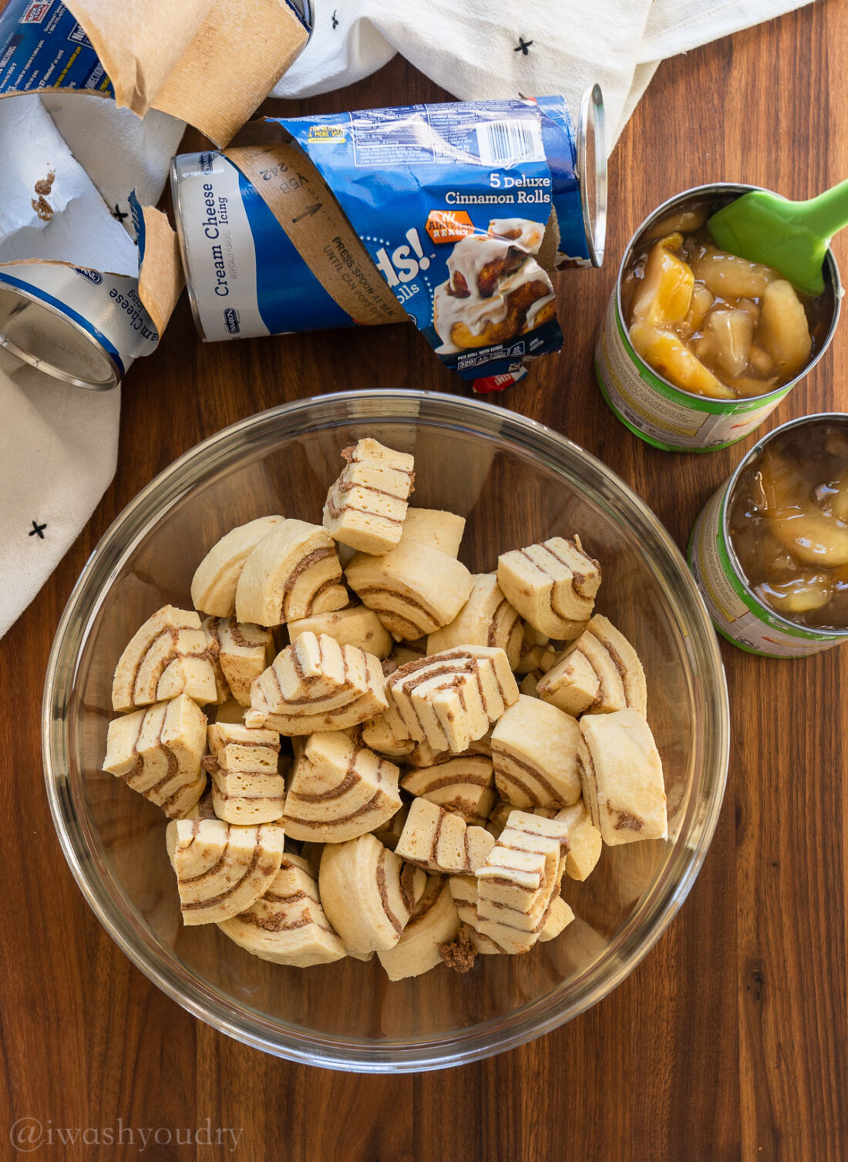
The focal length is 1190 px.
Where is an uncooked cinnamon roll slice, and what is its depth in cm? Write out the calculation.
Position in the image: (318, 688)
Endpoints: (251, 702), (382, 675)
Size in pixels = √((382 − 251)² + (702 − 675)²) = 134 px
Physical size ≈ 4.8 cm
Distance from the camera = focal length × physical size ÷ size in pixels = 1190 × 4.8 ÷ 134 = 42.6 cm
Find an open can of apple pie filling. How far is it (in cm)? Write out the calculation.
Position in the image: (704, 331)
Endpoints: (685, 449), (725, 183)
Size in pixels = √((725 − 685)² + (449 − 183)²) = 269 px
Physical size ≈ 9.6 cm
Distance from the camera = focal length × physical size ÷ size in pixels = 1190 × 9.6 ÷ 269 = 42.5 cm
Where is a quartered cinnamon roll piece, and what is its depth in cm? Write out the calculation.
Position in the image: (519, 882)
Endpoints: (503, 947), (536, 816)
Size in pixels = √((536 − 503)² + (947 − 816)²) = 135 px
Physical size ≈ 4.7 cm
Distance from the camera = focal length × physical size ÷ size in pixels = 1190 × 4.7 ÷ 135 = 41.4 cm
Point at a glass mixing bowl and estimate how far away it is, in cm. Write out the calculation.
Position in the image: (499, 516)
Endpoints: (318, 1065), (447, 400)
Size in pixels = √((447 − 318)² + (1065 − 400)²) = 677 px
Physical size ≈ 26.7 cm
Distance from the camera = focal length × physical size ÷ size in pixels = 1190 × 26.7 ÷ 677 = 46.9 cm
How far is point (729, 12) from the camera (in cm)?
48.4
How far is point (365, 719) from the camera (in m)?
0.44
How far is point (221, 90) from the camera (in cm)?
42.8
